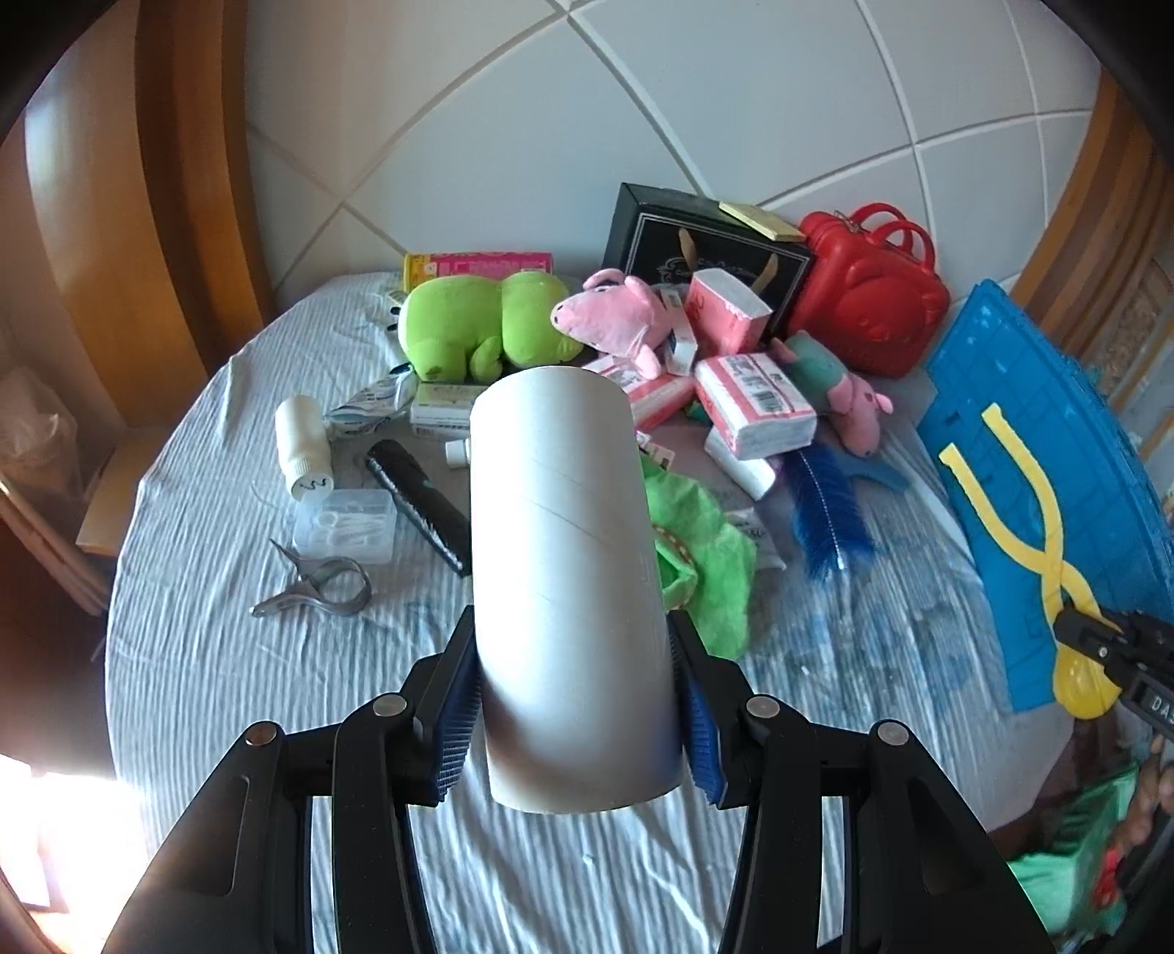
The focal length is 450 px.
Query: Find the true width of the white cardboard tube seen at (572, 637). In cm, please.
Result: I'd put it at 4.1 cm.
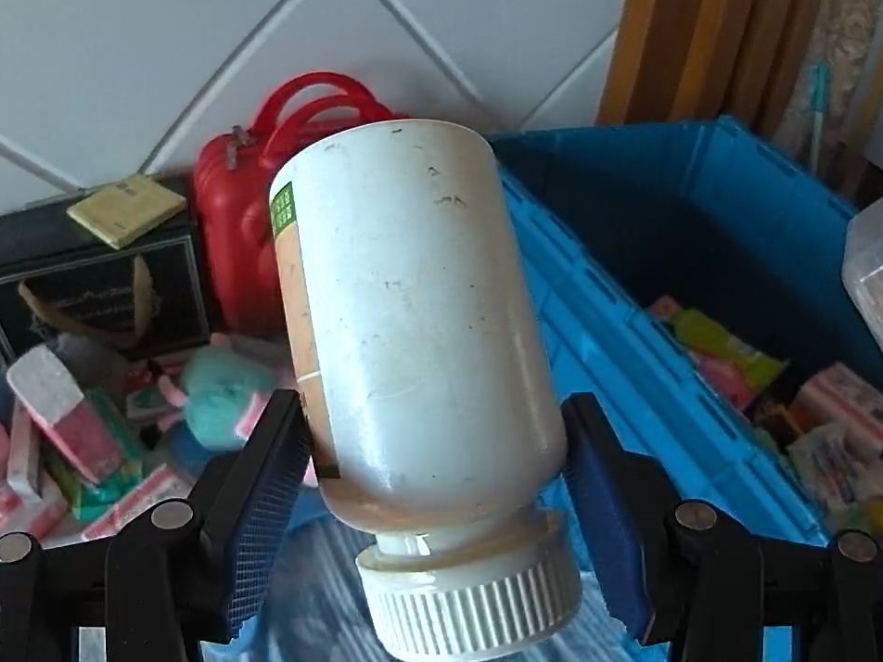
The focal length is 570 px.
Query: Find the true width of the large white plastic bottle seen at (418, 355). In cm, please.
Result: I'd put it at 4.4 cm.
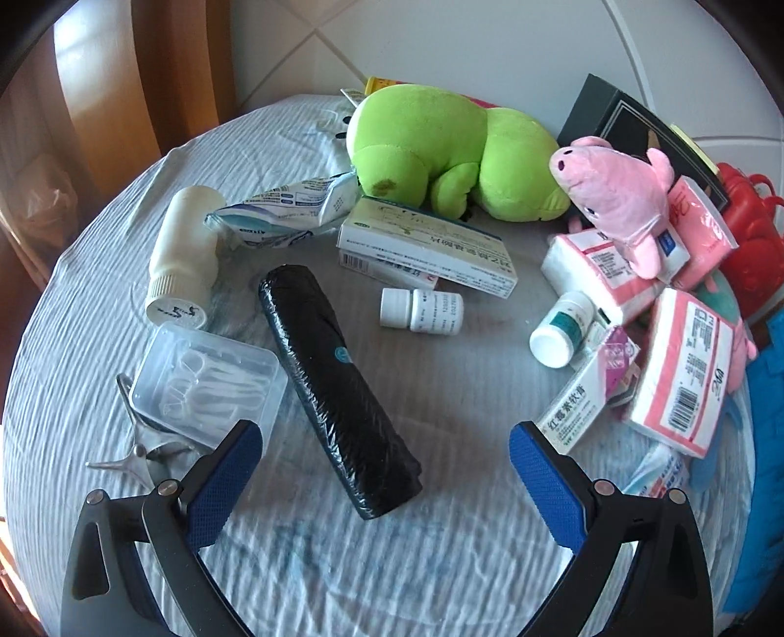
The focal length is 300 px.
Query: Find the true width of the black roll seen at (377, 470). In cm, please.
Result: I'd put it at 3.4 cm.
